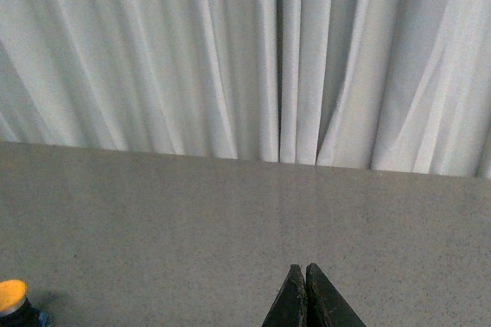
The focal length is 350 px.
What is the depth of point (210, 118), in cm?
66.6
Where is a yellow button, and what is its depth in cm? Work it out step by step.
Location: (13, 296)
Endpoints: (13, 279), (13, 311)
Size in the image = 311 - 279 = 32 px
Real size ~ 3.1 cm
Depth = focal length * real size / size in the image = 350 * 3.1 / 32 = 33.9 cm
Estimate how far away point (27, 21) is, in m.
0.648
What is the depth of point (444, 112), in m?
0.551
